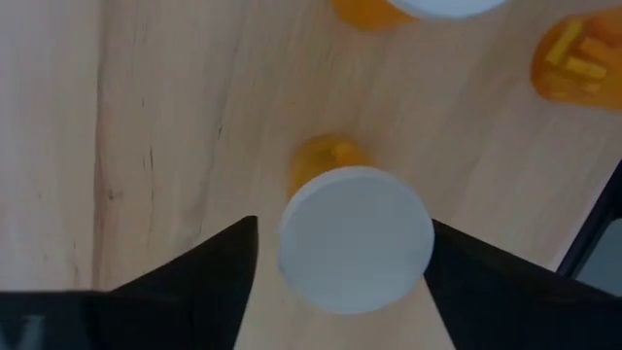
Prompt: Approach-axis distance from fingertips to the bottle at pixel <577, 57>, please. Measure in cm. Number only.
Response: 4.9

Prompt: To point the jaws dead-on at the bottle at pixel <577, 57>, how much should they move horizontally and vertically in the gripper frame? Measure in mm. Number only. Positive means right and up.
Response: [+104, +58]

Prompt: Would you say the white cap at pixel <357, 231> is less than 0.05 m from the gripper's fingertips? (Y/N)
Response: Y

